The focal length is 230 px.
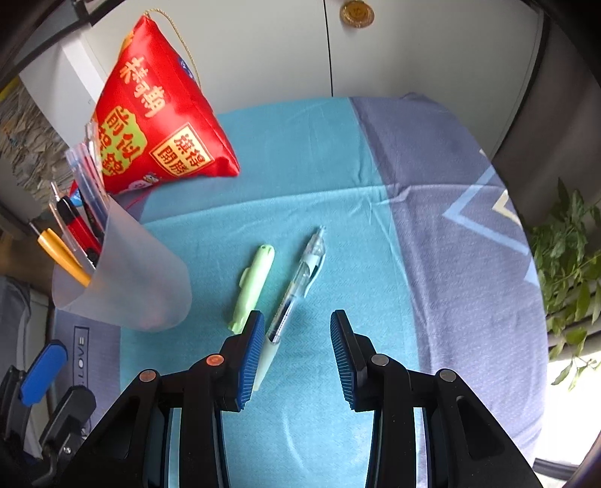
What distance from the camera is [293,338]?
0.487ft

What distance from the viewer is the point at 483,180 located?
0.175 m

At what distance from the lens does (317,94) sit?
1.414 ft

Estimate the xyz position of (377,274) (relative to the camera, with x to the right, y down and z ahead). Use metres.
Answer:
(0.056, 0.013, 0.158)

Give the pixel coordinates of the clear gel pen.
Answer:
[297,289]

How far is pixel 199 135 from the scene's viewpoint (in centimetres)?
17.3

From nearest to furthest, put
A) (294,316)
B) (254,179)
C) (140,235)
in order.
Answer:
(140,235)
(294,316)
(254,179)

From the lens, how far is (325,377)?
0.444 ft

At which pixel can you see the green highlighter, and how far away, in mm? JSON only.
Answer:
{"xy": [254, 287], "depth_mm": 156}

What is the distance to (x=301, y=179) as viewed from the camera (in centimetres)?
20.0

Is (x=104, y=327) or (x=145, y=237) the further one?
(x=104, y=327)

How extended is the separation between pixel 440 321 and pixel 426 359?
0.094 feet

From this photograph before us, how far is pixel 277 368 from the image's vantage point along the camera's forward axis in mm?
141

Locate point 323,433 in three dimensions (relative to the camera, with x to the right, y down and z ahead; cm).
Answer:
(1.7, 11.6, 11.9)

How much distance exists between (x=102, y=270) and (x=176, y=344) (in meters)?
0.096

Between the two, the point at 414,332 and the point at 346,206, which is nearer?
the point at 414,332

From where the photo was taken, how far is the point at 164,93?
0.136m

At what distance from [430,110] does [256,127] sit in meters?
0.236

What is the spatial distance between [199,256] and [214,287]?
33 mm
